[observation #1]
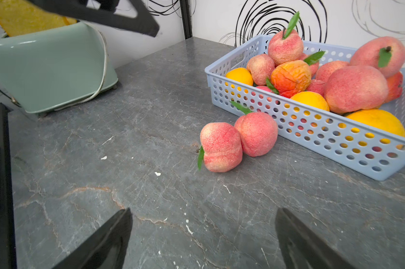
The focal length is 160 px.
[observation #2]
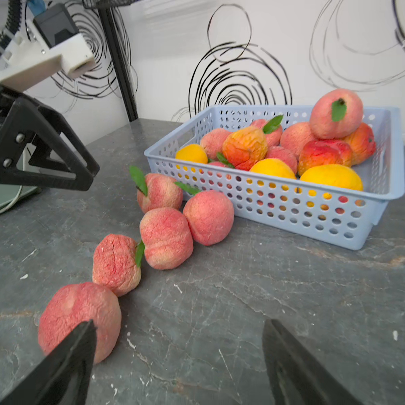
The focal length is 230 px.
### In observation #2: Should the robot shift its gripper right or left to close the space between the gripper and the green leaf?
Left.

